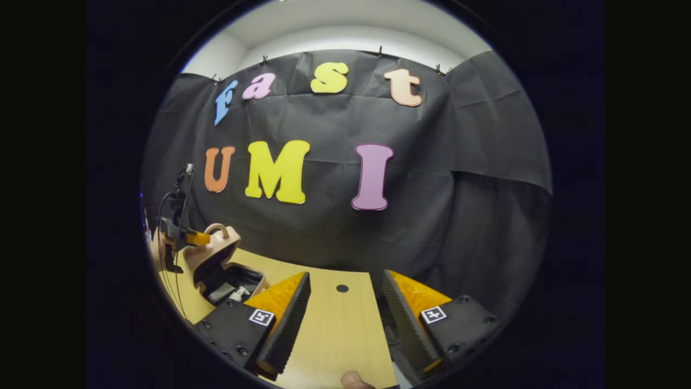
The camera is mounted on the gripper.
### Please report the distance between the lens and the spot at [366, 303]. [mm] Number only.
633

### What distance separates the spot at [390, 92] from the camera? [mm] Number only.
622

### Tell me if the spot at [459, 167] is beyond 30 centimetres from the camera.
Yes

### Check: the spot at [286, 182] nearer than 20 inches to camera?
No

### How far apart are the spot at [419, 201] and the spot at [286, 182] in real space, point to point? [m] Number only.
0.604

